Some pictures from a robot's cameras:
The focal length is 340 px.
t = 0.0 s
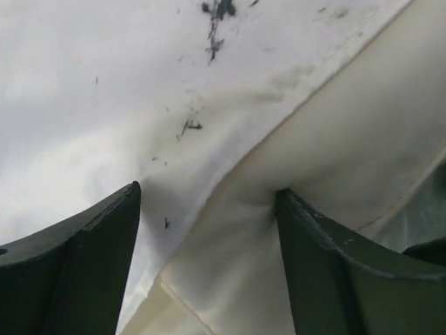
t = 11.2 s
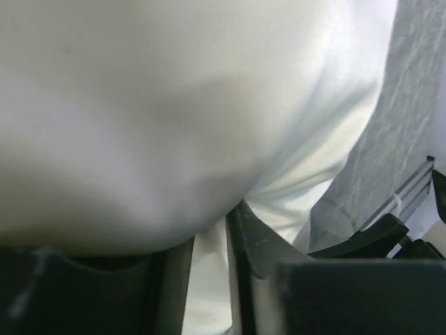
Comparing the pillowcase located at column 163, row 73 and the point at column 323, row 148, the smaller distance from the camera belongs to the pillowcase located at column 163, row 73.
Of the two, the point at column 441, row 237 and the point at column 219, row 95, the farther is the point at column 441, row 237.
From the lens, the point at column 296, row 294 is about 4.0 centimeters away.
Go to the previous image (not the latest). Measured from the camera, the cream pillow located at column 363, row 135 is 12.8 centimeters away.
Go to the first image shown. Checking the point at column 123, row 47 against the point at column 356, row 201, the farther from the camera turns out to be the point at column 123, row 47.
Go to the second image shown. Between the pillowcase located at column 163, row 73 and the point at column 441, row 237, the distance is 22.5 centimeters.
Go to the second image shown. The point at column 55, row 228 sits 7.4 centimeters from the camera.
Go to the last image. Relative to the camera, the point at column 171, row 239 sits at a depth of 9.2 centimeters.
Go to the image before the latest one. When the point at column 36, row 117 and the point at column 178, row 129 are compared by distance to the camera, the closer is the point at column 178, row 129.
